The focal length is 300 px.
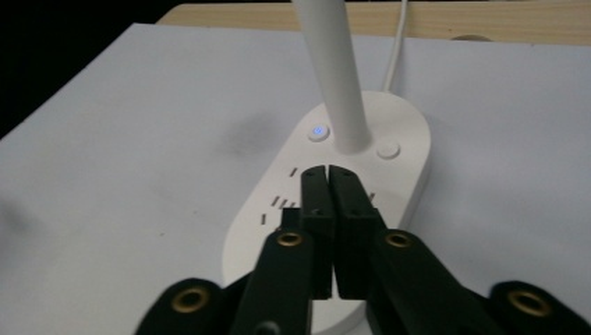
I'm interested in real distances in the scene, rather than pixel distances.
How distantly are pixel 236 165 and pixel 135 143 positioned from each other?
0.146m

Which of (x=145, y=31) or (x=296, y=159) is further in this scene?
(x=145, y=31)

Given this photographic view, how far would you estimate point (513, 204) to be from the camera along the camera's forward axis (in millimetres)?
180

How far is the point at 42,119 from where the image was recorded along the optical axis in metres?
0.450

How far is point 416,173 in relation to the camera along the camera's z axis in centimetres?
18.2

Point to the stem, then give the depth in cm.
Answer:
[335, 77], 15.4 cm

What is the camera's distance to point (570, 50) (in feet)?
0.734

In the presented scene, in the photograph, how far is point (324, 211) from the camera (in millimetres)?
78

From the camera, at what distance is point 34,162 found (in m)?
0.388

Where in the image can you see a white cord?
(399, 42)

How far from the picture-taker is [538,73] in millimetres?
223

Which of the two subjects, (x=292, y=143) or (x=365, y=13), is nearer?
(x=292, y=143)

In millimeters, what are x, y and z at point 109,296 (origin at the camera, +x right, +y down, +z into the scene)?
(-146, 101, 237)

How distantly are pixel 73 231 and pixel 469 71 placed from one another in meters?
0.387

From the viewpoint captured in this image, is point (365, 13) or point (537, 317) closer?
point (537, 317)

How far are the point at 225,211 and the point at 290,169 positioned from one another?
0.073m

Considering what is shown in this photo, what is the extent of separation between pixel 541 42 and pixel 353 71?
191 mm

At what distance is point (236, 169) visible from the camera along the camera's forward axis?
0.267 m

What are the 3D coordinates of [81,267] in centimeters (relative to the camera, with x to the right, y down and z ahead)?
(-18.7, 8.7, 26.3)
